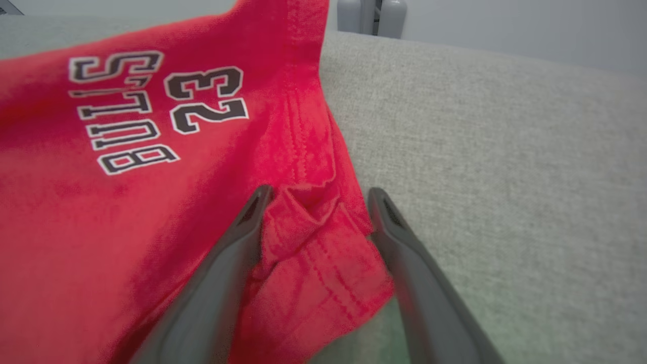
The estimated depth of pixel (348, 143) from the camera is 11.4 cm.
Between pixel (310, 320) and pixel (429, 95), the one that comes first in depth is pixel (310, 320).
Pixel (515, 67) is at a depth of 14.5 cm.
